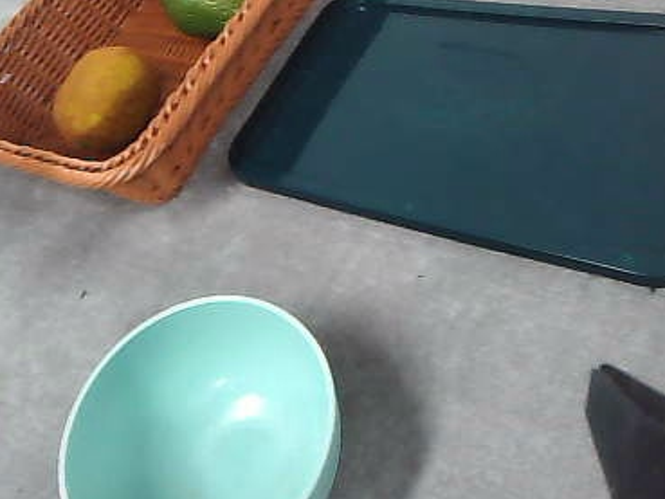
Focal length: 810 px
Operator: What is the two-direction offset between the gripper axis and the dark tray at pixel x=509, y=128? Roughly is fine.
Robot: 12cm to the right / 5cm down.
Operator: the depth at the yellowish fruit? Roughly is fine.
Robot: 50cm.
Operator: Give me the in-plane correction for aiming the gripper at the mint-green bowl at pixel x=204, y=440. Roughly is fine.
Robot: 4cm to the left / 17cm down.
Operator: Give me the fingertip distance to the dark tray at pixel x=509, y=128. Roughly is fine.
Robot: 33cm.
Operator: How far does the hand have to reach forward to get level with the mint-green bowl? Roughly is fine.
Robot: 21cm.
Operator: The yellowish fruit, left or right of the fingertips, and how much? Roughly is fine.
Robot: 11cm to the left.
